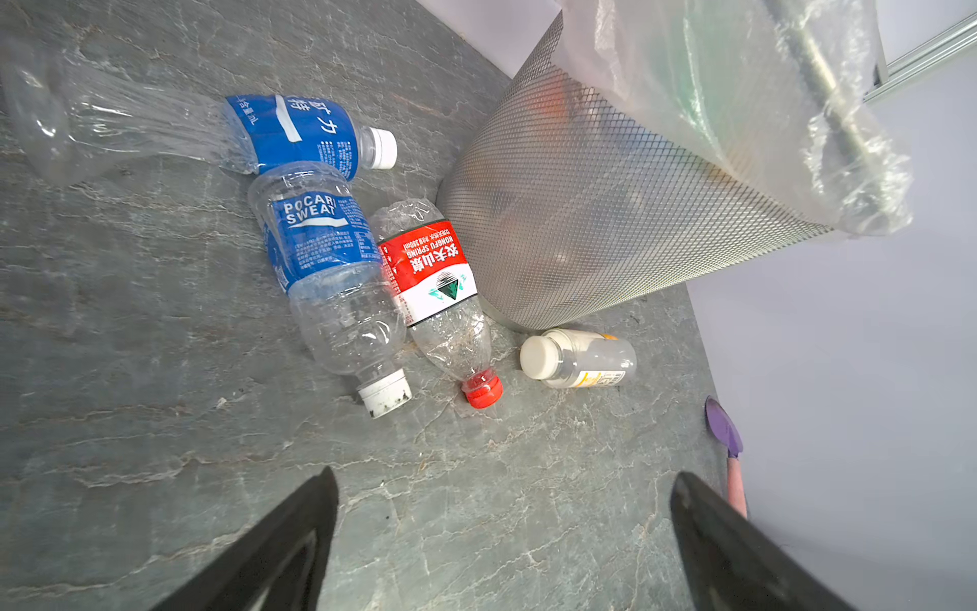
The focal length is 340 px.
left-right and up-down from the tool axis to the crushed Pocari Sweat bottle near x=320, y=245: Left by 0.11m and up by 0.02m
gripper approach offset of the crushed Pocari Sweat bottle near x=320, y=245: 0.15m
